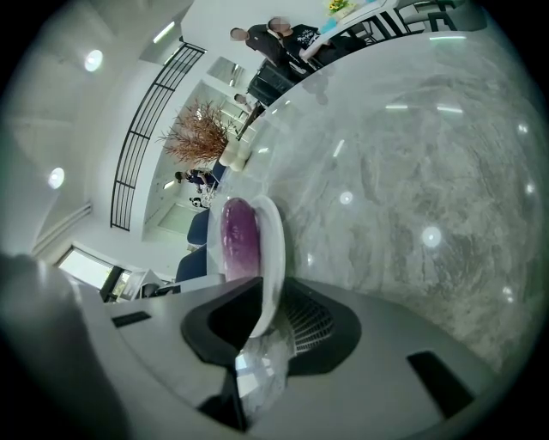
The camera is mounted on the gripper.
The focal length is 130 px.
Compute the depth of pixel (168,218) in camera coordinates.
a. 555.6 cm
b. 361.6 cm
a
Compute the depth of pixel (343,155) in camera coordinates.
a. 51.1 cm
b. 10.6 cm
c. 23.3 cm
b
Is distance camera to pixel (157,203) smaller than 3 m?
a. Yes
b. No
b
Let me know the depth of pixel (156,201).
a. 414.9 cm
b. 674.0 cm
a
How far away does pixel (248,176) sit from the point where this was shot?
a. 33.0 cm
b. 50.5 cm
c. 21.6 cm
a
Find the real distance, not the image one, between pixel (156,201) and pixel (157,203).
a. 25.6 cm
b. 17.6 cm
b
